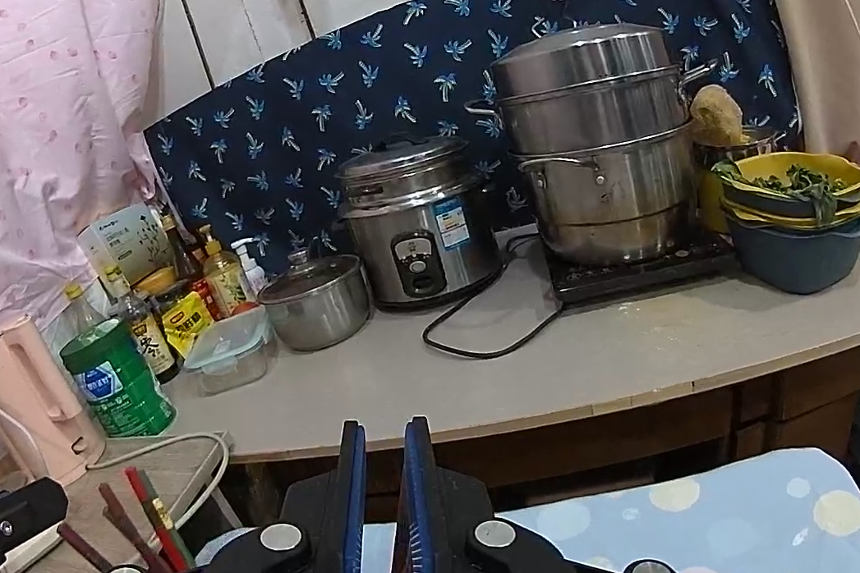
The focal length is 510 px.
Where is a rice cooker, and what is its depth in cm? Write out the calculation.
Pixel: (413, 210)
Edge pixels: (351, 237), (487, 206)
Size in pixels = sqrt((487 - 351)^2 + (237 - 206)^2) = 139 px
Physical size: about 23.0 cm
Distance = focal length * physical size / size in pixels = 510 * 23.0 / 139 = 84.4 cm
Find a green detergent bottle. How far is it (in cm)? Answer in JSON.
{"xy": [121, 391], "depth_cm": 69.5}
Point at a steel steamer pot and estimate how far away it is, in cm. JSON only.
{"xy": [591, 103], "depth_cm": 56.0}
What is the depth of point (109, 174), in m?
1.00
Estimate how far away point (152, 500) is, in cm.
26.3
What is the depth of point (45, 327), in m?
0.80
